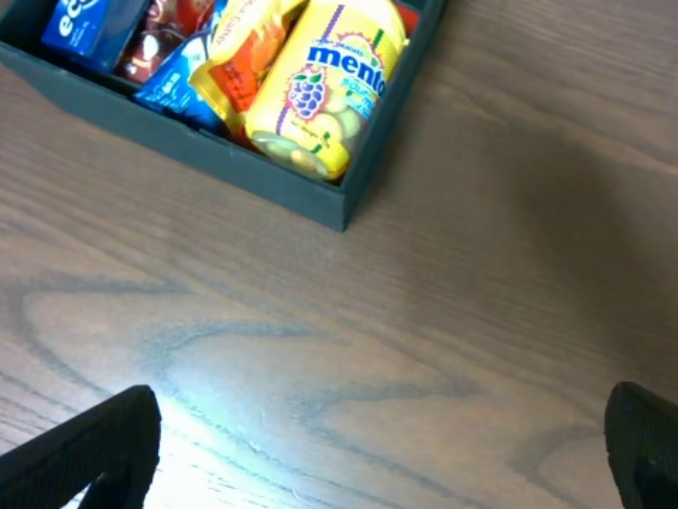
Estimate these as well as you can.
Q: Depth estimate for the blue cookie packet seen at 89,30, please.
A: 0.235 meters
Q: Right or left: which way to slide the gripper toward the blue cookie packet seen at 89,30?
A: left
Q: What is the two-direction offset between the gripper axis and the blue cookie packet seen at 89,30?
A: left 0.149 meters / up 0.078 meters
